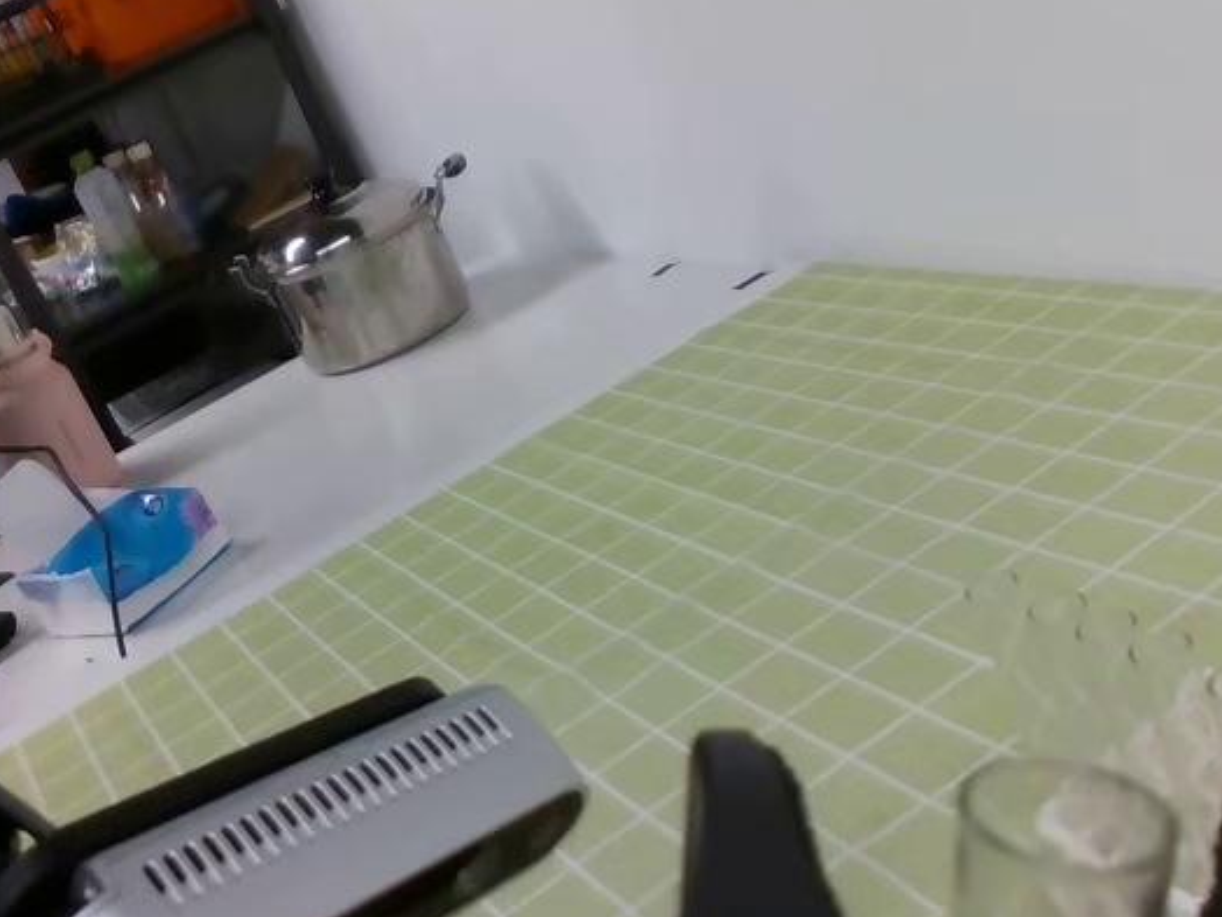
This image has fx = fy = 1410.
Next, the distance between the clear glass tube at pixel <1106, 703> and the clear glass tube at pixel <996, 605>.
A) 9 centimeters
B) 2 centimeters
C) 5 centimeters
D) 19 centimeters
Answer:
A)
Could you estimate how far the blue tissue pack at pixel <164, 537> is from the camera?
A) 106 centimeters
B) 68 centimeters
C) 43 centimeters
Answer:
A)
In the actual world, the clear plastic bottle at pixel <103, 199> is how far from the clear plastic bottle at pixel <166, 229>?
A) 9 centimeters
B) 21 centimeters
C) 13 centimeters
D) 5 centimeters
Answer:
A)
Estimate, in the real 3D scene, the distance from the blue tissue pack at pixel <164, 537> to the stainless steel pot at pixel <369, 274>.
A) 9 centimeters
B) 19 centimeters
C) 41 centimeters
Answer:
C)
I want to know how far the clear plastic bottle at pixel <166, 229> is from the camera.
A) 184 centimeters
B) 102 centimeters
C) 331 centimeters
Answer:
A)
